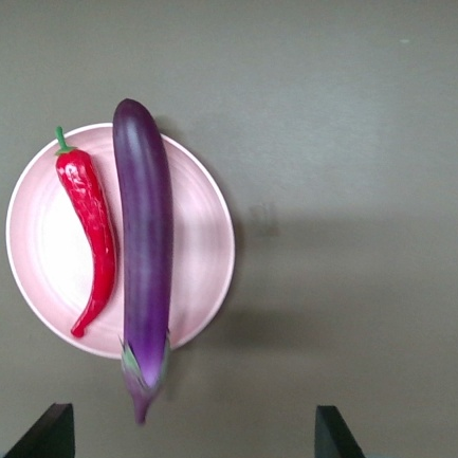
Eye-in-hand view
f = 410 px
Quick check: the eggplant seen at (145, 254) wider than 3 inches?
No.

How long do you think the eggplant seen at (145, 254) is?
I'd put the eggplant seen at (145, 254) at 8.9 inches.

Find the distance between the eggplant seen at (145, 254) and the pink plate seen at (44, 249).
Estimated: 4.7 inches.

